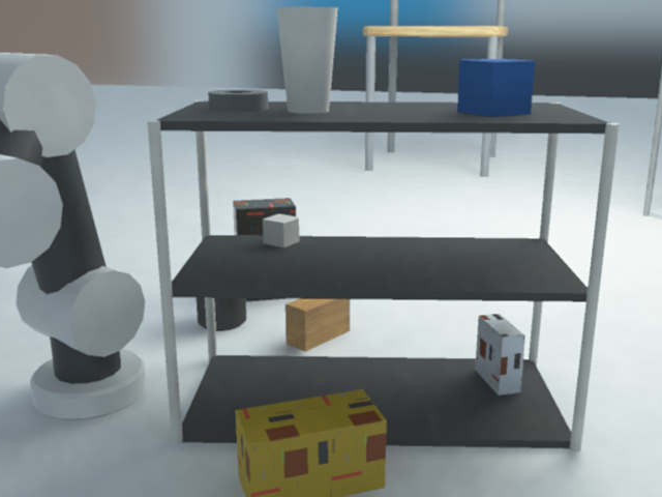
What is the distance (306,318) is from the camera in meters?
1.025

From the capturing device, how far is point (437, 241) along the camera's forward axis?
0.924 m

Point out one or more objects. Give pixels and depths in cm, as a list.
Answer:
- block (495, 87): 73.2 cm
- cup (307, 56): 74.8 cm
- cube (280, 230): 89.3 cm
- box (311, 447): 68.8 cm

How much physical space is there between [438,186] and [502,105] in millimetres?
1394

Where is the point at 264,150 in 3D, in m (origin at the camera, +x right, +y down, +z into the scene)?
(-0.259, -0.379, 2.762)

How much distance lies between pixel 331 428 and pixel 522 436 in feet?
0.810

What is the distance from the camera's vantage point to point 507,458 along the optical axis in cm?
78.0

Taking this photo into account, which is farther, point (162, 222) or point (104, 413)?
point (104, 413)

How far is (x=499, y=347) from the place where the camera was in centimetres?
88.2

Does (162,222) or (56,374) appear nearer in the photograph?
(162,222)

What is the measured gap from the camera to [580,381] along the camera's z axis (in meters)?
0.767

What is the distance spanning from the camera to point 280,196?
200.9 cm

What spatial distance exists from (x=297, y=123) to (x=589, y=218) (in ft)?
4.145

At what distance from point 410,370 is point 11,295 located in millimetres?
739

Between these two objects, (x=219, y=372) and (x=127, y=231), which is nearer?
(x=219, y=372)

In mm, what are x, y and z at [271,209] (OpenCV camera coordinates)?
(-99, -65, 1191)

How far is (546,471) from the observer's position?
756 millimetres

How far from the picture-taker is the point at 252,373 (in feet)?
3.131
